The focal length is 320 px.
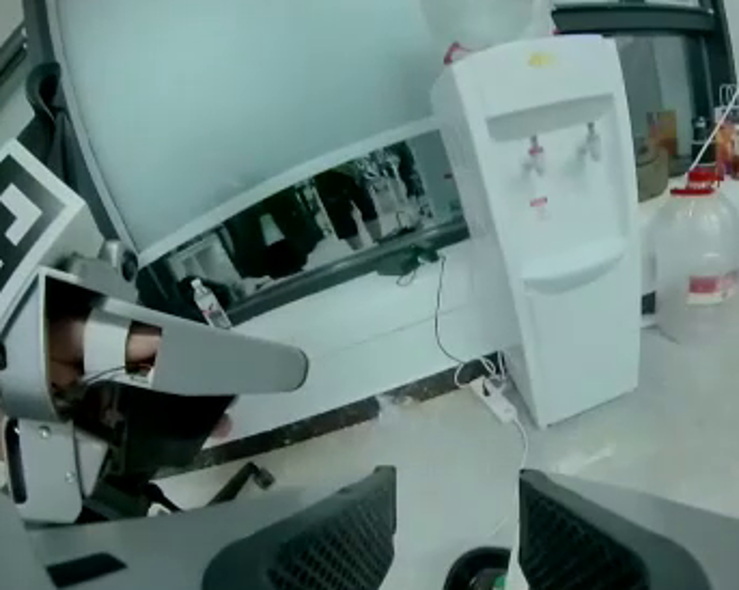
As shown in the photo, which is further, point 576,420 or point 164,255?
point 164,255

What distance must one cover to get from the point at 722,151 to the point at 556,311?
1.165 meters

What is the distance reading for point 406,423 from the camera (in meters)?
0.979

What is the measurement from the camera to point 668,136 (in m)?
1.075

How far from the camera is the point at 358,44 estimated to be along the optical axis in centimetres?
94.8

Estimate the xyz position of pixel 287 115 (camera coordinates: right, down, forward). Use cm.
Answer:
(-29.4, -60.2, 105.0)

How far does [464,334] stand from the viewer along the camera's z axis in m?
0.933

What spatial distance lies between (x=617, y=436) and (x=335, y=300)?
0.901 meters

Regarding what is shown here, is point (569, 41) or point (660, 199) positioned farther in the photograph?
point (660, 199)

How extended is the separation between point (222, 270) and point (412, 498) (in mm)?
1122

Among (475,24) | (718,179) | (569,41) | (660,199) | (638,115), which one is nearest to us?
(569,41)

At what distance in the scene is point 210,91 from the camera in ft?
3.347

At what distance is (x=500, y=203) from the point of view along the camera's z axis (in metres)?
0.505

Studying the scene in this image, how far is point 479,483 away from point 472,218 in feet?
2.097

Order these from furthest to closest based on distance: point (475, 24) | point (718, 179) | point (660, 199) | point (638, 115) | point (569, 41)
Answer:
point (638, 115)
point (660, 199)
point (718, 179)
point (475, 24)
point (569, 41)

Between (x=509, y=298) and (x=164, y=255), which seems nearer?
(x=509, y=298)

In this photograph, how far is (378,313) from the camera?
0.924m

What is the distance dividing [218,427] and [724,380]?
1.085m

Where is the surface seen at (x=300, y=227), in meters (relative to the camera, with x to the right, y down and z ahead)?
(-0.267, -0.259, 1.263)

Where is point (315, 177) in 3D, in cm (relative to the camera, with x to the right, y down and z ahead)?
(-20.4, -42.5, 117.9)

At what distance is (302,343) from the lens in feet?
3.182

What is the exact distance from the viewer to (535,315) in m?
0.579

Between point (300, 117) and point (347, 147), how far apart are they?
19.1 cm
